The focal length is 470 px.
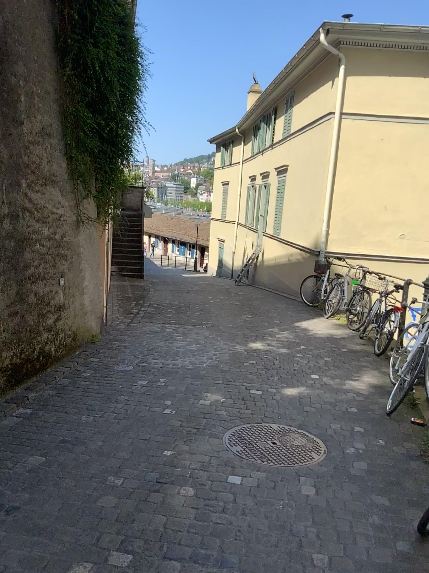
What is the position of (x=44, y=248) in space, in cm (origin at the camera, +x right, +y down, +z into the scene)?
(-168, -36, 468)

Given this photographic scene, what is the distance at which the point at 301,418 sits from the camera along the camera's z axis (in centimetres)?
379

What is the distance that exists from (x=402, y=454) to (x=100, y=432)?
207 cm

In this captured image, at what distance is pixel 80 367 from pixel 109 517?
8.75ft

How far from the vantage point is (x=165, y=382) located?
14.8ft

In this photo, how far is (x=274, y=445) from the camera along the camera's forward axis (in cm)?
327

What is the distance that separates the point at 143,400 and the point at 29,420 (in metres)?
0.92

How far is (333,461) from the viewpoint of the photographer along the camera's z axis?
308 cm

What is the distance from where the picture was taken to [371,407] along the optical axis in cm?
409

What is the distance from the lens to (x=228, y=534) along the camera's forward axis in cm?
224

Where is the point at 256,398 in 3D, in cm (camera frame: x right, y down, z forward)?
(37, 101, 423)

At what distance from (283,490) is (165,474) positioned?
27.0 inches

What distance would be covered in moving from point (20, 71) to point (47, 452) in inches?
128

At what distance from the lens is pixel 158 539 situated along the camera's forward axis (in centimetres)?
217

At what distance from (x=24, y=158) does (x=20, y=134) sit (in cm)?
22

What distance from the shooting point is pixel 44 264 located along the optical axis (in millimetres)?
4680

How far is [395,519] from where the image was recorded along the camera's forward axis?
2.44 metres

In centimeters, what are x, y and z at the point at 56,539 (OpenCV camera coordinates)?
(-72, 115, 216)
